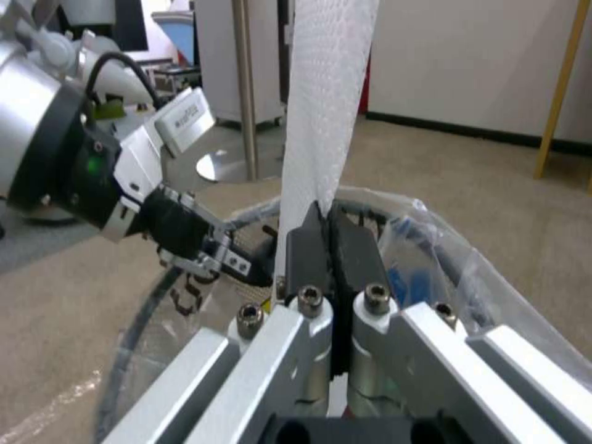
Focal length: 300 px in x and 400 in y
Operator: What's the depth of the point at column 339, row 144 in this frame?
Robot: 123 millimeters
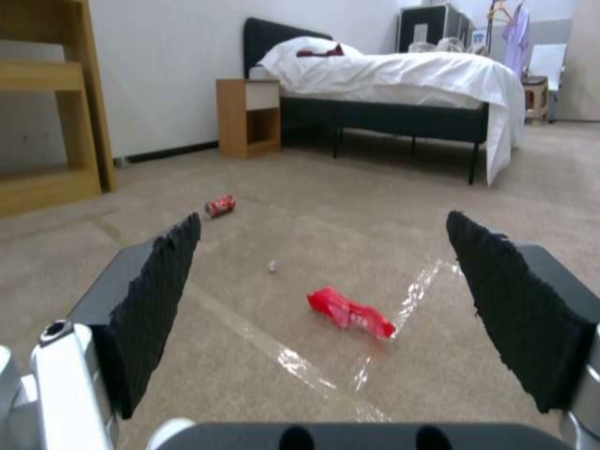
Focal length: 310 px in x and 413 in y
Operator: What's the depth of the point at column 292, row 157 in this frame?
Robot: 2371 millimeters
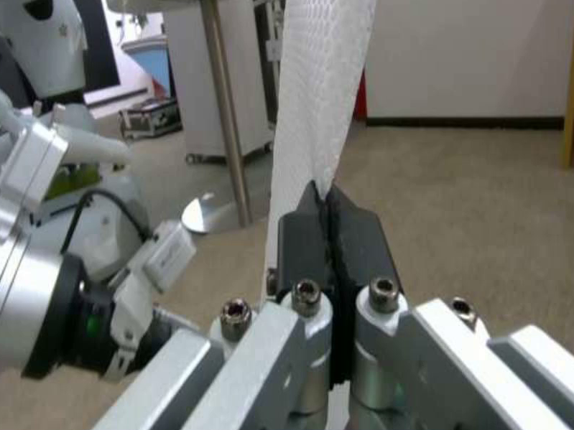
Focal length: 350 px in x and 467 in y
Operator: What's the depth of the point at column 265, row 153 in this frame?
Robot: 2341 millimeters
